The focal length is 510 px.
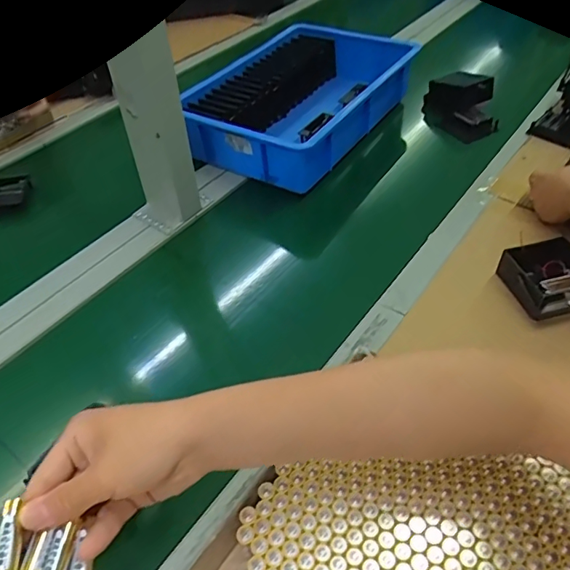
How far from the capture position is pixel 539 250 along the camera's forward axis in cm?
62.5

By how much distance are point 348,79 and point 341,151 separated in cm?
26.6

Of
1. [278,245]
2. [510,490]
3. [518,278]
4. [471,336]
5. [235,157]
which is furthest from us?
[278,245]

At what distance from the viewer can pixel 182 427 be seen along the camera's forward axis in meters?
0.359

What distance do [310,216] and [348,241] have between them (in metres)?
0.075

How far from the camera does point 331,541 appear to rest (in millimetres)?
400

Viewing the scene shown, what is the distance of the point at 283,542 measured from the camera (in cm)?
39.9

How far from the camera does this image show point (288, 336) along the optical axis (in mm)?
961

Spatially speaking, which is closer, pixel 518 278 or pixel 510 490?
pixel 510 490

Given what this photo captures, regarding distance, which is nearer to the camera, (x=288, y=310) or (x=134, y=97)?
(x=134, y=97)

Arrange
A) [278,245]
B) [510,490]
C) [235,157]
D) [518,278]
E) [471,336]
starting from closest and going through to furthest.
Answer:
[510,490]
[518,278]
[471,336]
[235,157]
[278,245]

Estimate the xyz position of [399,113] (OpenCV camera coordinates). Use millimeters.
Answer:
(211, -316, 951)

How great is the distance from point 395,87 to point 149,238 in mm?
503

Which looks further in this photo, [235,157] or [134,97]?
[235,157]

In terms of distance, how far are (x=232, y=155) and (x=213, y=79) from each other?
19.6 cm

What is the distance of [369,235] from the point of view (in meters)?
0.814

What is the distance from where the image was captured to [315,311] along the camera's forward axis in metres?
0.944

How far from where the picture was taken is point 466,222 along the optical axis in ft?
2.421

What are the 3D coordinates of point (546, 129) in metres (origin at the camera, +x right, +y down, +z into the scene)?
(0.434, -0.258, 0.855)

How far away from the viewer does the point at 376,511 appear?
0.413 meters

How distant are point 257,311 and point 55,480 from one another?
0.609 metres

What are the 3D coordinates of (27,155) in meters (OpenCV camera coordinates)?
(-0.467, -0.236, 0.936)

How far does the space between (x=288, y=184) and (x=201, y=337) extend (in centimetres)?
35.6
